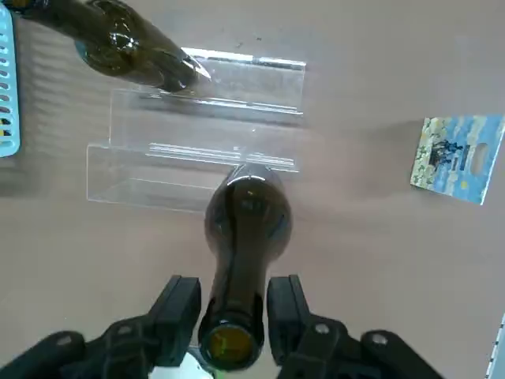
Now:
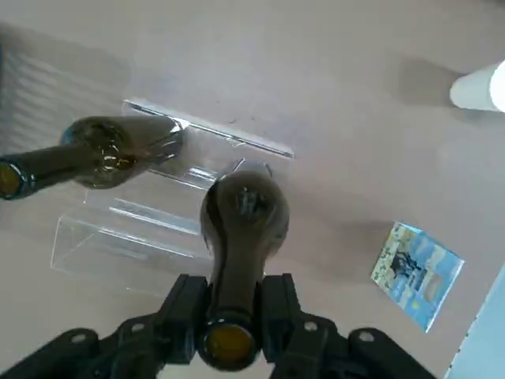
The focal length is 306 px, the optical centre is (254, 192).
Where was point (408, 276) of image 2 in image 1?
[450, 161]
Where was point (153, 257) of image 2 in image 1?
[184, 200]
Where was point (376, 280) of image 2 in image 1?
[417, 183]
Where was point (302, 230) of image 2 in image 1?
[329, 146]
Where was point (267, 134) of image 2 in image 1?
[274, 51]
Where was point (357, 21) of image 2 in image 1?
out of view
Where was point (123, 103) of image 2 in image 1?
hidden
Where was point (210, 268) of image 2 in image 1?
hidden
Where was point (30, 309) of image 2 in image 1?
[78, 274]
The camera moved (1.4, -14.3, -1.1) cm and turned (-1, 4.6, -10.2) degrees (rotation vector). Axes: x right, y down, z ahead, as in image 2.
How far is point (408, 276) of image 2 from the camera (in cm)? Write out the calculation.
In image 1: (450, 161)
Lens distortion: small
With the camera's turn undone = (450, 161) rotated by (1, -4.6, 10.2) degrees = (420, 189)
Disparity in y = 189 - 276 = -87 px
Pixels from centre = 189 - 192 = -3 px
Depth = (focal length * move down - pixels from centre * move ahead) / disparity = (306 * (-14.3) - (-3) * (-1.1)) / (-87) = (-4375.8 - 3.3) / (-87) = -4379.1 / (-87) = 50.3 cm
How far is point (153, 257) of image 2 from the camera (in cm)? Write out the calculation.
In image 1: (184, 200)
Lens distortion: small
With the camera's turn undone = (184, 200) rotated by (1, -4.6, 10.2) degrees = (158, 180)
Disparity in y = 180 - 257 = -77 px
Pixels from centre = 180 - 192 = -12 px
Depth = (focal length * move down - pixels from centre * move ahead) / disparity = (306 * (-14.3) - (-12) * (-1.1)) / (-77) = (-4375.8 - 13.2) / (-77) = -4389 / (-77) = 57.0 cm
